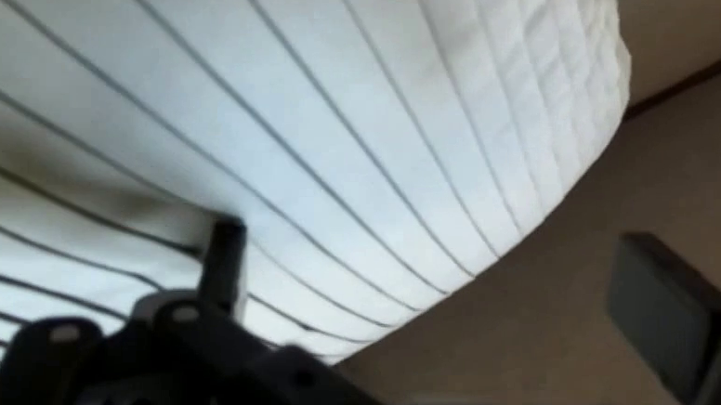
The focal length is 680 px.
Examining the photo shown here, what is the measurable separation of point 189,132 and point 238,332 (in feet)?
0.15

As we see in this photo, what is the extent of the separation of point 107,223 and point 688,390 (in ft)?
0.40

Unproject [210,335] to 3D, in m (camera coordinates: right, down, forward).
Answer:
(-0.024, 0.021, 0.107)

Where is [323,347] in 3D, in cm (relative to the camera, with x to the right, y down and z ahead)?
(-1.3, 4.9, 23.3)

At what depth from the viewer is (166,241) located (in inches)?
6.01

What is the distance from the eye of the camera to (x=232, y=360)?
0.320 ft

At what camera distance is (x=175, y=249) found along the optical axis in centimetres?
15.5

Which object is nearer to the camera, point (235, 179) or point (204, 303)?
point (204, 303)

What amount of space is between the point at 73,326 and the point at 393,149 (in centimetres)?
9.2

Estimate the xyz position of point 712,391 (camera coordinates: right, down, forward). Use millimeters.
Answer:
(46, 25, 97)

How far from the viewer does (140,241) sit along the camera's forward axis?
0.15 m

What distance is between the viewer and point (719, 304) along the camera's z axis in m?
0.13

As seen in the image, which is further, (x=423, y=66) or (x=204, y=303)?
(x=423, y=66)

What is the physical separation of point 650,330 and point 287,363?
3.56 inches

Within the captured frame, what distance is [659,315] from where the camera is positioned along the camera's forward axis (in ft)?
0.48

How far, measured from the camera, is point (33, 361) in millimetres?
96

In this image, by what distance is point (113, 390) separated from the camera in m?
0.11

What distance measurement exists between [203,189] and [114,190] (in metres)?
0.02

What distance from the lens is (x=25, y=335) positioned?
0.10 metres
